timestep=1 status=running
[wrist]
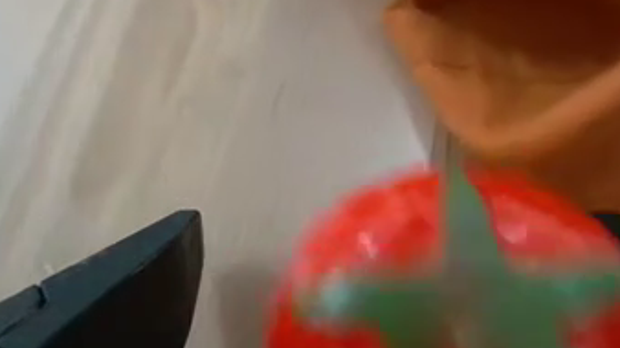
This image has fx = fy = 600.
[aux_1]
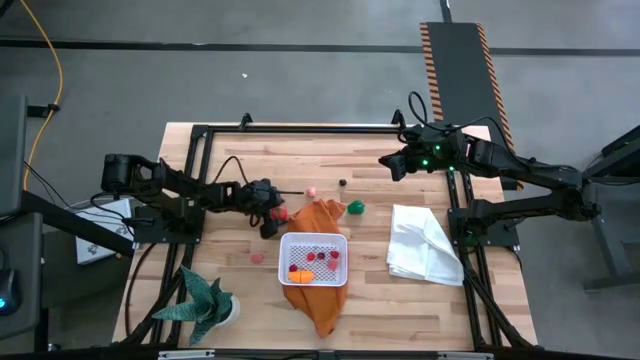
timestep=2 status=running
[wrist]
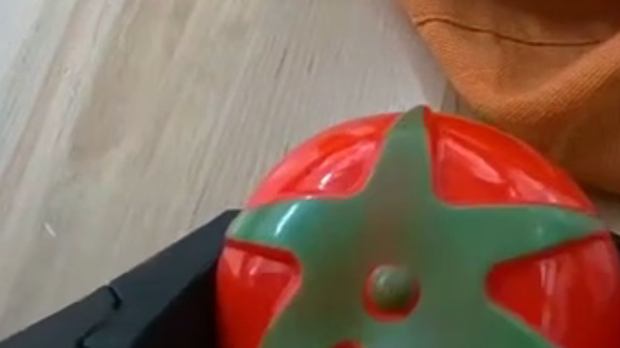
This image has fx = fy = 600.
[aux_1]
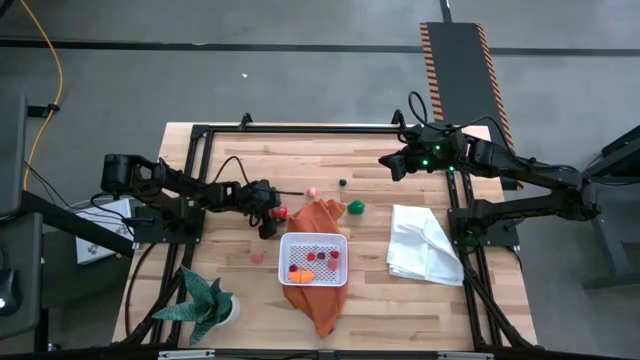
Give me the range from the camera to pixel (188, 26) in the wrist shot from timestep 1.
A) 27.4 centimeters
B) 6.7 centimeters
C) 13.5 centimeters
C)
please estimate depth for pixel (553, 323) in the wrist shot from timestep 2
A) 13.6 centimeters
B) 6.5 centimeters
B)
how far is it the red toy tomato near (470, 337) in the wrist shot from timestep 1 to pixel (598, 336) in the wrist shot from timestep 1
1.6 centimeters
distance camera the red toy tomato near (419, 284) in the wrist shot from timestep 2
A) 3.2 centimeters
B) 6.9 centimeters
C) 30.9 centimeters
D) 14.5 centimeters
B)
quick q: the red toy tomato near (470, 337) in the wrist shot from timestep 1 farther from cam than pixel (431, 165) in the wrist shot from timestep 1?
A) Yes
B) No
B)
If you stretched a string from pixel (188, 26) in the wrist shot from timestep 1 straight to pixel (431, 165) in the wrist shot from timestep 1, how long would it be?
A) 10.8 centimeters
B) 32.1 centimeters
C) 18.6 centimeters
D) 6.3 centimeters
D)
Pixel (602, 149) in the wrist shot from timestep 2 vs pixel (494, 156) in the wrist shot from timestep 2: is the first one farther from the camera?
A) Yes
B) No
A)
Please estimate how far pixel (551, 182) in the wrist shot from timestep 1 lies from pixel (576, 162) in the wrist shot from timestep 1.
0.6 centimeters
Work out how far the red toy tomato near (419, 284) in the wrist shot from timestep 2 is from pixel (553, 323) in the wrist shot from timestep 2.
1.5 centimeters
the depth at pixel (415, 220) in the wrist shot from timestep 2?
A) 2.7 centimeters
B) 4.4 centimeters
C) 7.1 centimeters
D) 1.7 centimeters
C)
